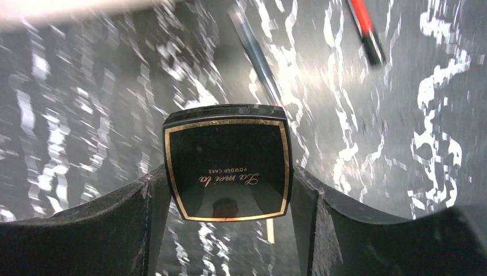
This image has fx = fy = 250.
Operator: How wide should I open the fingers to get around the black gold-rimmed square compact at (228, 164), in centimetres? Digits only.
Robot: 6.5
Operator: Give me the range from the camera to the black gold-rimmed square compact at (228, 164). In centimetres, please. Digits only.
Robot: 12.7
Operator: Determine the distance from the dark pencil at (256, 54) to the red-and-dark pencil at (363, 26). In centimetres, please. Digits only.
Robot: 11.7
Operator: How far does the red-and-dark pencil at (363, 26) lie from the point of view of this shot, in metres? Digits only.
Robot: 0.264
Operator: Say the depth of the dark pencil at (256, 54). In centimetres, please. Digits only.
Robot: 28.4
